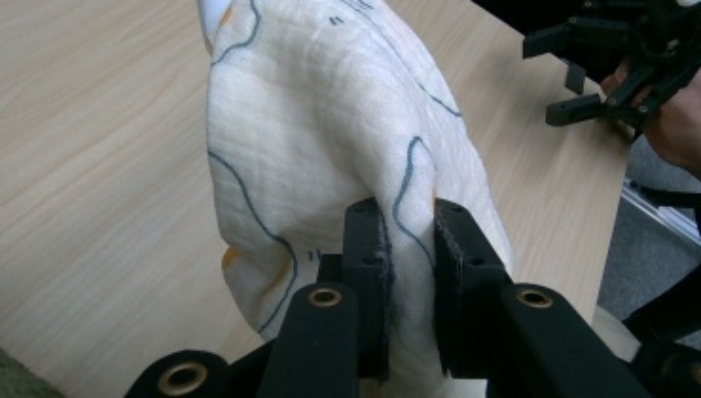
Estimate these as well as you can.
(1) Pick the nearer of the point at 349,336 and the point at 592,4. Use a full sentence.
Solution: Checking the point at 349,336 against the point at 592,4, the one with less depth is the point at 349,336.
(2) Where in the image do you see a white cloth, and how far from the camera (in mm)?
Solution: 345,122, 97 mm
